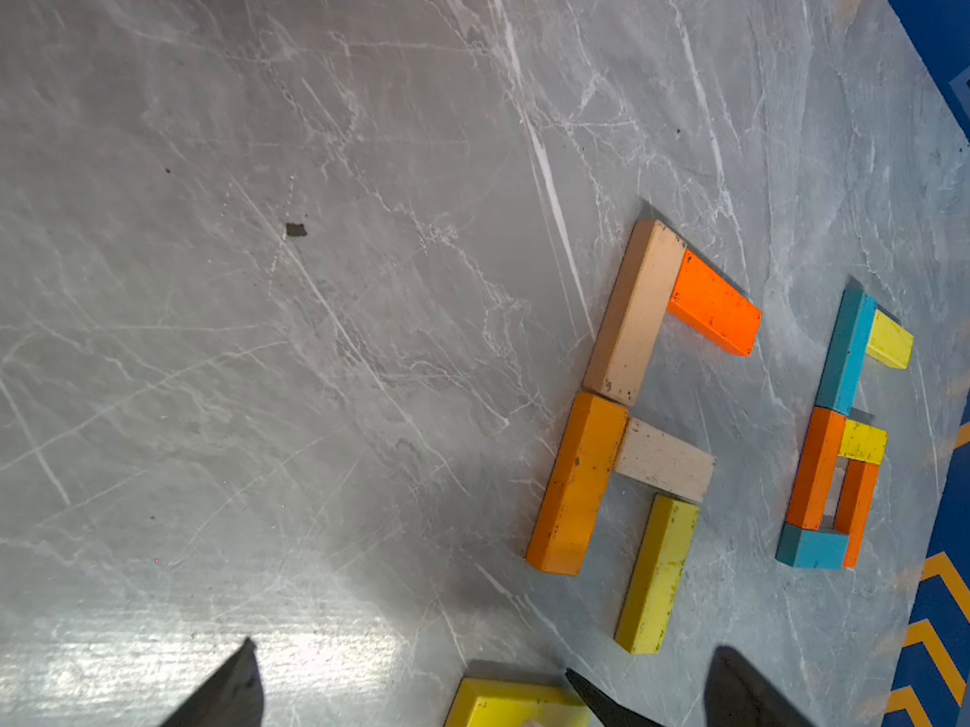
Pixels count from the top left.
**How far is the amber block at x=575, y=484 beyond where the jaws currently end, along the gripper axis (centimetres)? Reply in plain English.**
For the fingertips to be even with the amber block at x=575, y=484, the arm must advance 15.5 cm.

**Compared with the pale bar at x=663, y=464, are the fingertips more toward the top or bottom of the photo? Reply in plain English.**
The fingertips are closer to the bottom edge than the pale bar at x=663, y=464.

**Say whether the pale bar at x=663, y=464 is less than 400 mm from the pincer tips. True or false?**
true

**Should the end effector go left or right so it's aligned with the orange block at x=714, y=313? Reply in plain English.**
To center on the orange block at x=714, y=313, the arm must translate right.

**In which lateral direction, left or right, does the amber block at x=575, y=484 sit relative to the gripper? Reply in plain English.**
To grasp the amber block at x=575, y=484, the jaws have to slide right.

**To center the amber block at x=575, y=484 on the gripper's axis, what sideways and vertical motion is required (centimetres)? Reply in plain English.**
The sideways and vertical offset from the gripper's axis to the amber block at x=575, y=484 is 4.3 cm to the right and 7.9 cm down.

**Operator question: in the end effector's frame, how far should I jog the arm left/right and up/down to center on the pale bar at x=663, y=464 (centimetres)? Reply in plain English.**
To line the gripper up with the pale bar at x=663, y=464 in its own frame, it should move 10.0 cm to the right and 9.3 cm down.

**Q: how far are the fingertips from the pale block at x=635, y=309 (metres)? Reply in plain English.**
From the fingertips, the distance to the pale block at x=635, y=309 comes to 0.212 m.

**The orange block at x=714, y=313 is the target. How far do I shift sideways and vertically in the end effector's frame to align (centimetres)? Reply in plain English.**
To center the orange block at x=714, y=313 on the tool axis, the gripper moves 13.3 cm to the right and 2.3 cm down.

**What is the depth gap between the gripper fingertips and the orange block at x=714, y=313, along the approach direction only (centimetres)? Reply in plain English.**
Depth-wise, along the approach, the orange block at x=714, y=313 lies in front of the fingers by 23.4 cm.

